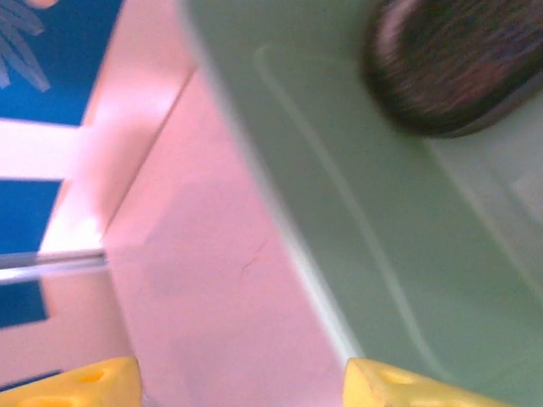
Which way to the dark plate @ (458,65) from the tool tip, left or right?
right
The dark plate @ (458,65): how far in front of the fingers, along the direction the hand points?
~252 millimetres
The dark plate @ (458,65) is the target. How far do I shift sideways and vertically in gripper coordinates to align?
right 163 millimetres, then up 58 millimetres
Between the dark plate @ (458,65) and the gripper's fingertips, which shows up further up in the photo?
the dark plate @ (458,65)
